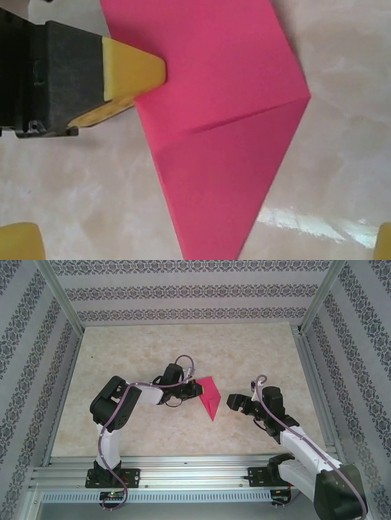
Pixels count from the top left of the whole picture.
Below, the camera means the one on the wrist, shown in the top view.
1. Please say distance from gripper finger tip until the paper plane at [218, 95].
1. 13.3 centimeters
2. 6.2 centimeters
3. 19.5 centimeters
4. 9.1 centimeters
1
